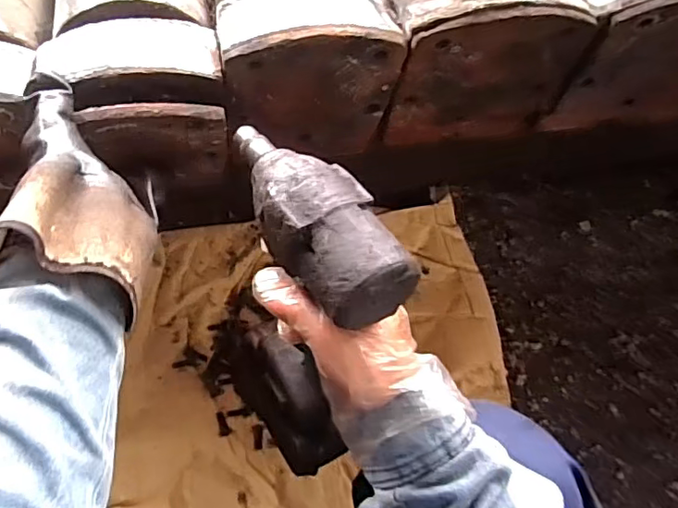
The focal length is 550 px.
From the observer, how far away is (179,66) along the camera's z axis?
0.416 meters

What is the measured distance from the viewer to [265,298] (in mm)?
361

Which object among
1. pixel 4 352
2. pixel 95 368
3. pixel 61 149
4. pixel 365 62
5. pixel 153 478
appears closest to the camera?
pixel 4 352

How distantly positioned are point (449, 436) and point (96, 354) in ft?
0.669

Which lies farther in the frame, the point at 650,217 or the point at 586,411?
the point at 650,217

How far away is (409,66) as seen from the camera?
48.6cm

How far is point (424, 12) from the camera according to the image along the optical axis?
459 mm

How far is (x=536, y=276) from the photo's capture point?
938 millimetres

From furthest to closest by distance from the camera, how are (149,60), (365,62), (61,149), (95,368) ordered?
(365,62)
(149,60)
(61,149)
(95,368)

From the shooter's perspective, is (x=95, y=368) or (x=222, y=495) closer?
(x=95, y=368)

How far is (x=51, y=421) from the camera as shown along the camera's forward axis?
262 mm

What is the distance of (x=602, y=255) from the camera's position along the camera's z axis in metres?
0.961

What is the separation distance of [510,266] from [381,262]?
68.0cm

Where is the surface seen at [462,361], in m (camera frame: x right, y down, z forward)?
(0.156, 0.139, 0.825)

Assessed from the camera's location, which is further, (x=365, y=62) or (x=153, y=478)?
(x=153, y=478)

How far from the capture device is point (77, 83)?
393 millimetres

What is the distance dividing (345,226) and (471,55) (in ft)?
0.831

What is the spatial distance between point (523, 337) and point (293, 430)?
55.8cm

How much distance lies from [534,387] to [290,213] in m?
0.663

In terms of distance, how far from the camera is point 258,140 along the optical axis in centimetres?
37.4

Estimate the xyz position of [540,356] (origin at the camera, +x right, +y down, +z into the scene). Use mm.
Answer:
(277, 137, 895)

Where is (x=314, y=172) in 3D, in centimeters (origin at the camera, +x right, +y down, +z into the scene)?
(-1.7, -5.1, 32.9)

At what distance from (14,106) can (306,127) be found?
268 millimetres
